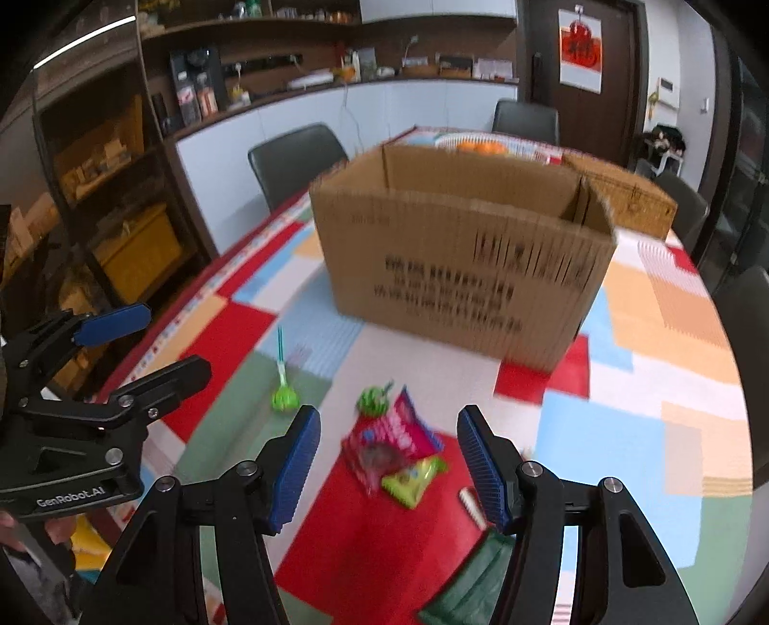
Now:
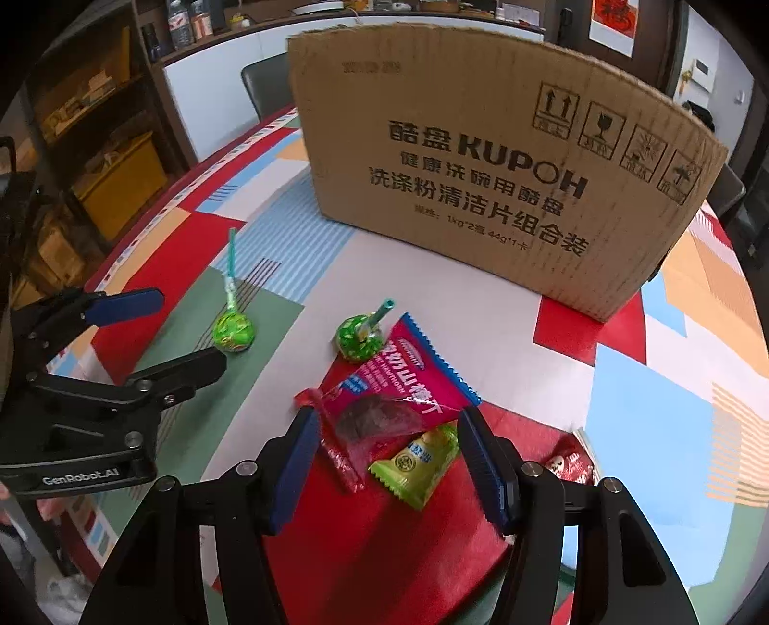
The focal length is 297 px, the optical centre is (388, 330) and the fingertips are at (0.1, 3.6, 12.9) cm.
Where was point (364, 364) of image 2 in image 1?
[379, 419]
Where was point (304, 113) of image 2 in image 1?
[325, 245]
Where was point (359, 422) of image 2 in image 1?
[374, 455]
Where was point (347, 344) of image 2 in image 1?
[367, 405]
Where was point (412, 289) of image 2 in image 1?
[407, 365]
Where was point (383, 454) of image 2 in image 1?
[389, 473]
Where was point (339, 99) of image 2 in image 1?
[349, 240]
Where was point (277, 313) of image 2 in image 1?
[315, 386]
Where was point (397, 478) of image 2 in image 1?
[398, 488]
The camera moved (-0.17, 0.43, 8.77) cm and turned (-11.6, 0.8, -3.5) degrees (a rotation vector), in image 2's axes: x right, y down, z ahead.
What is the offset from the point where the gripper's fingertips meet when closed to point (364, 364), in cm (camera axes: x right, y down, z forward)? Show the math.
Match in image 1: (379, 419)
Lens distortion: too large to triangulate
Depth ~ 13.1 cm
Right of the camera = (x - centre x) * depth / focal length = (364 - 388) * 13.1 / 297 = -1.1 cm
Down from the camera = (y - centre y) * depth / focal length = (364 - 330) * 13.1 / 297 = 1.5 cm
From the fingertips = (right, down, depth) - fingertips = (-1.1, 1.5, 13.1) - (0.1, 3.6, 12.9) = (-1.2, -2.1, 0.2) cm
Would closing now pinch that exact spot? no
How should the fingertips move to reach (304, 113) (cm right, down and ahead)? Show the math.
Match in image 1: (325, 245)
Lens distortion: too large to triangulate
Depth ~ 13.9 cm
Right of the camera ~ -5.1 cm
Down from the camera ~ -13.2 cm
From the fingertips = (right, down, depth) - fingertips = (-5.1, -13.2, 13.9) - (0.1, 3.6, 12.9) = (-5.2, -16.8, 1.0) cm
Would closing now pinch that exact spot? no
